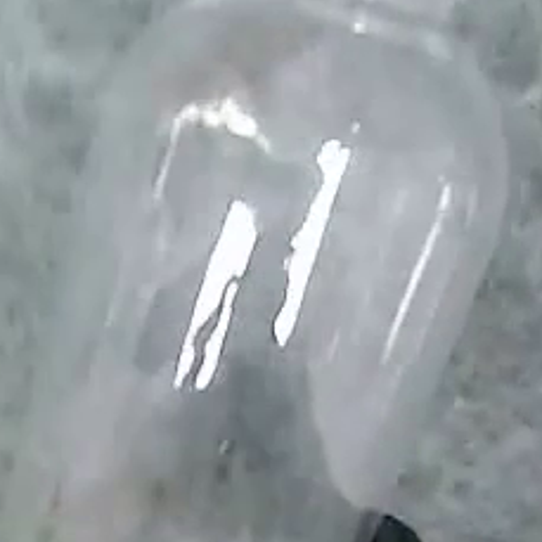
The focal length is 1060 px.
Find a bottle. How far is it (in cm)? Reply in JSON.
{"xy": [292, 199], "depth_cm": 11.6}
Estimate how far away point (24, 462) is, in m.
0.138
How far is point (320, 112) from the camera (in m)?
0.114
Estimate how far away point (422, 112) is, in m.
0.115
